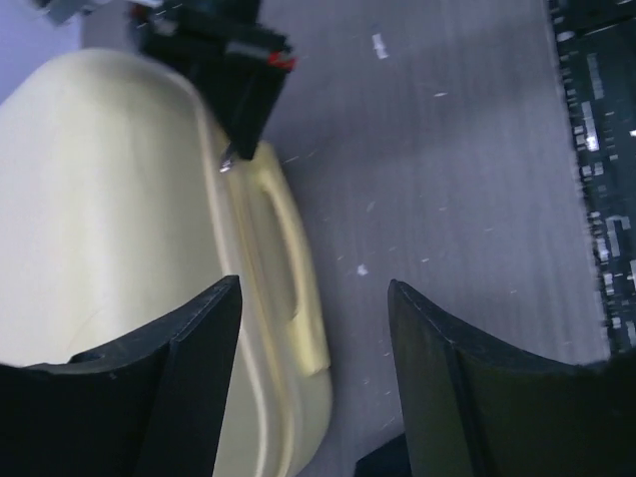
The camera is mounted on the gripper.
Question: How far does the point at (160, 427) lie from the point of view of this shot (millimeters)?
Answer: 73 millimeters.

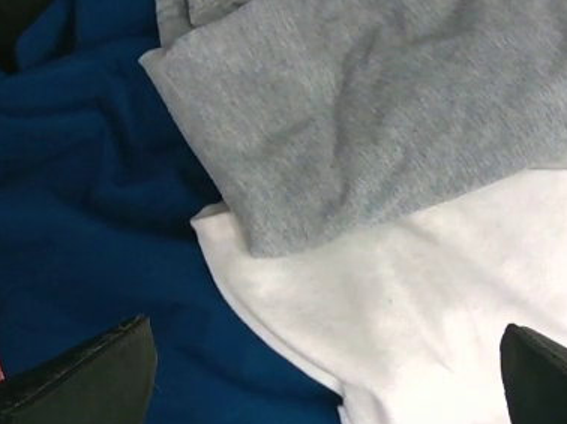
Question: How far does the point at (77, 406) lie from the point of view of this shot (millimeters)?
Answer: 104 millimeters.

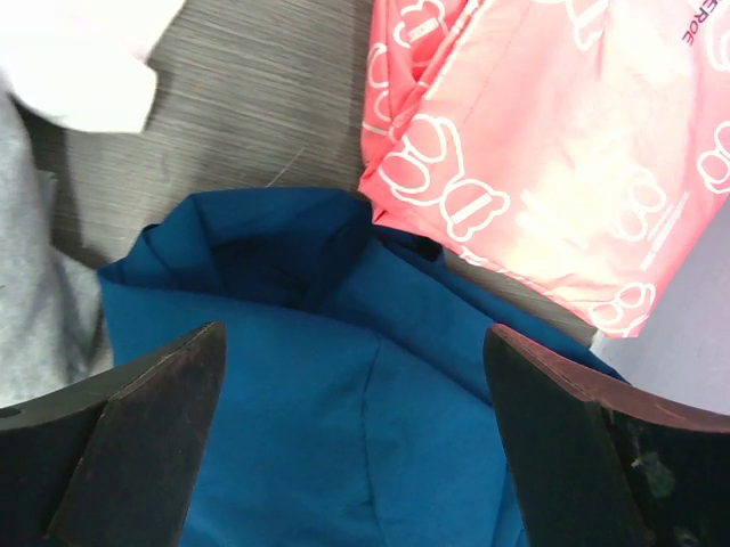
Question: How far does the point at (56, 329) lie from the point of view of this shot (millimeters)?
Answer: 197 millimeters.

